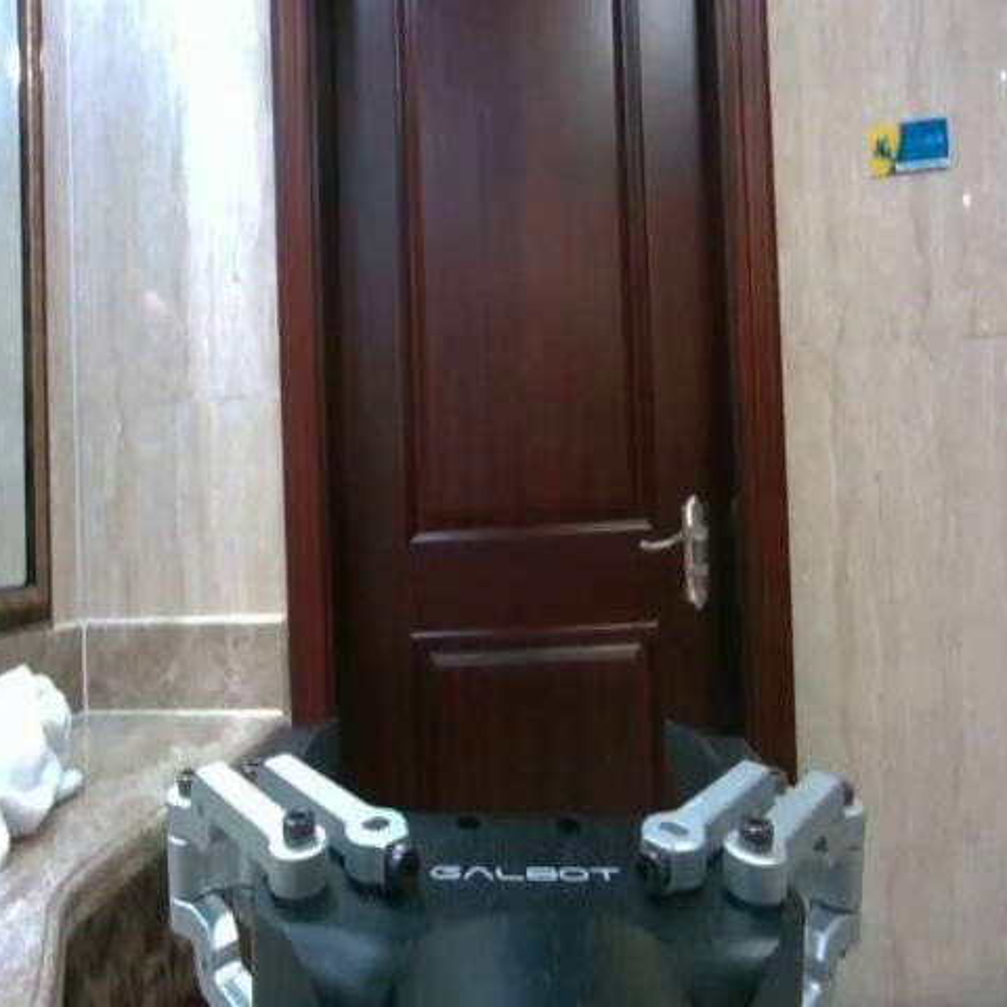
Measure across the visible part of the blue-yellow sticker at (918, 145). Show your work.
Actual size ≈ 12.4 cm
Opposite edges: (870, 152), (949, 141)
Size in pixels = √((949 - 870)² + (152 - 141)²) = 80 px
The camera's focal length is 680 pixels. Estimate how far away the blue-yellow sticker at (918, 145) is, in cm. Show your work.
Depth = focal length · actual size / size in pixels = 680 · 12.4 / 80 = 105.4 cm
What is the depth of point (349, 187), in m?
1.276
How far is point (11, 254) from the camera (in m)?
1.225
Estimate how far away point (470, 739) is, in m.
1.238
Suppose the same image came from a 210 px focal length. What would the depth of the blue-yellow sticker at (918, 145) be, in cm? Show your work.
Depth = focal length · actual size / size in pixels = 210 · 12.4 / 80 = 32.5 cm
